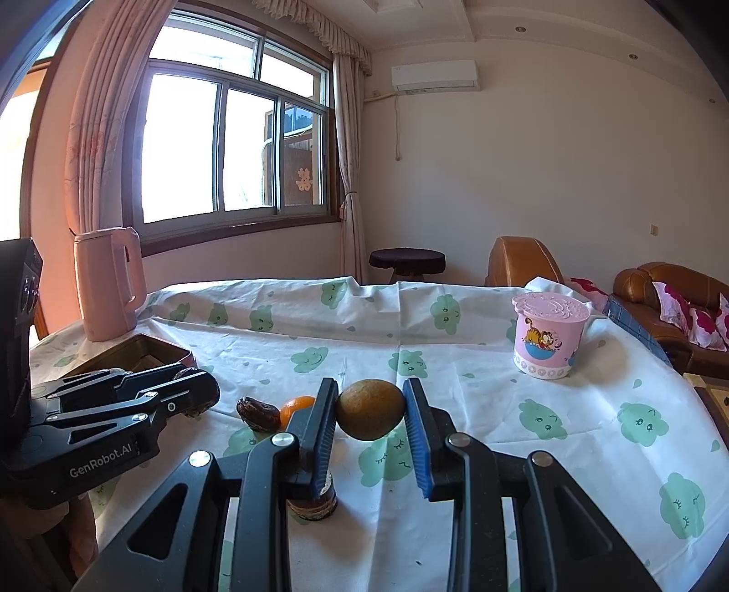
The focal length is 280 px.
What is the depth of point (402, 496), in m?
0.163
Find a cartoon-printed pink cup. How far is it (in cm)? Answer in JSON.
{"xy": [549, 335], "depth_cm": 26.4}
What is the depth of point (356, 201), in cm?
232.8
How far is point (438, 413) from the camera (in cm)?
9.3
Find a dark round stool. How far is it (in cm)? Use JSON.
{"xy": [407, 261], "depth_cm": 201.1}
